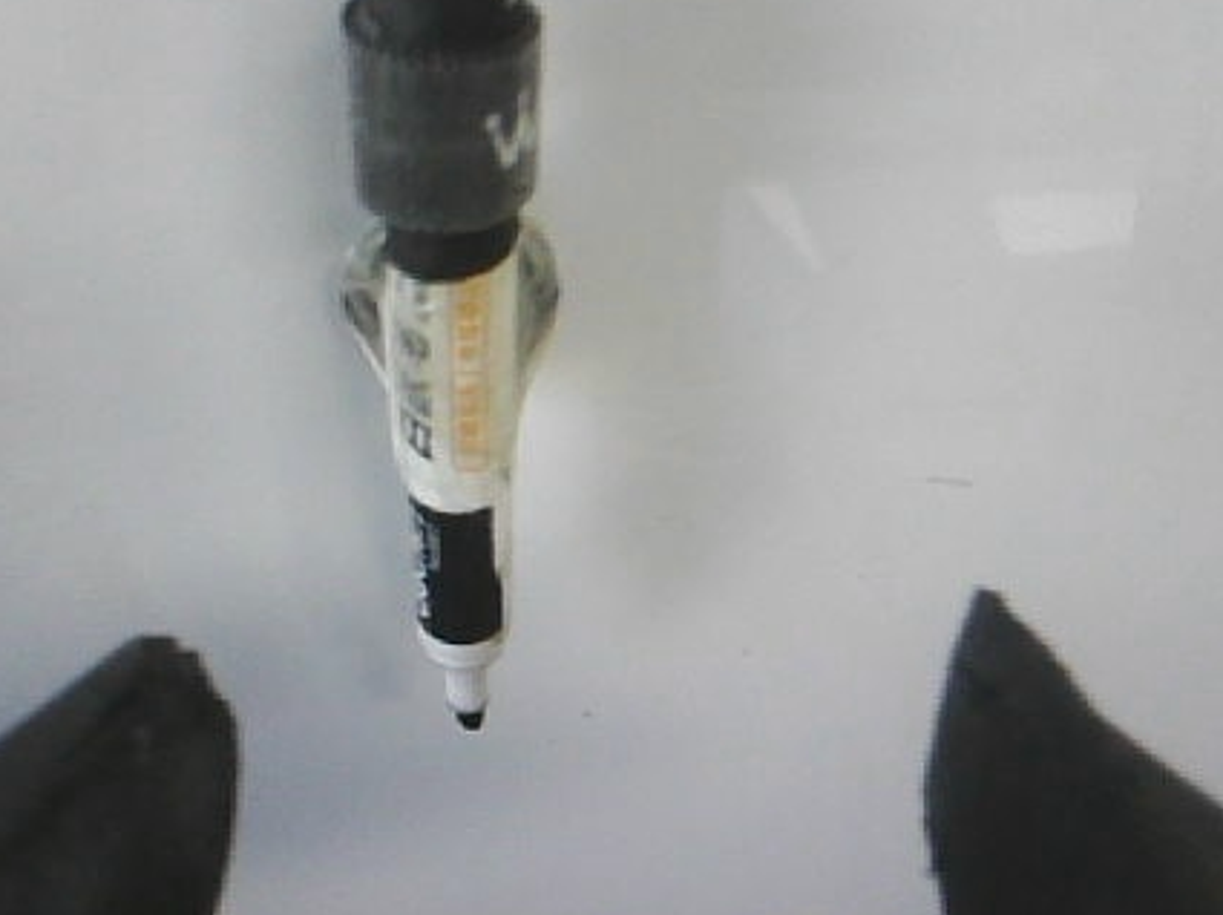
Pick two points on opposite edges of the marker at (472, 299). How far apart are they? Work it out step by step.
Real size ~ 2.9 cm
Edges: (343, 299), (556, 299)
Apparent size = 556 - 343 = 213 px
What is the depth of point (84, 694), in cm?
10.3
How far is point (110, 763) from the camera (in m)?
0.097
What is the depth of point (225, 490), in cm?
22.5
